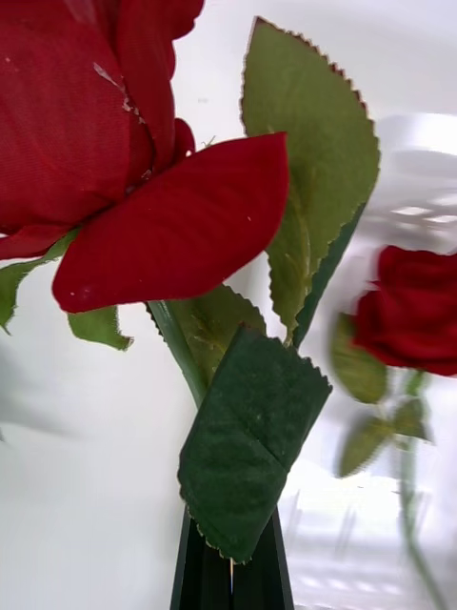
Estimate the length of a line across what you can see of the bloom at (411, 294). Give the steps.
Physical span ≈ 7.8 cm
Edges: (402, 366), (418, 251)
Span in pixels = sqrt((418 - 402)^2 + (366 - 251)^2) = 116 px
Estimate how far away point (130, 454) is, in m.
0.29
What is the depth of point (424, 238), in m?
0.26
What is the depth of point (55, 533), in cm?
29.4
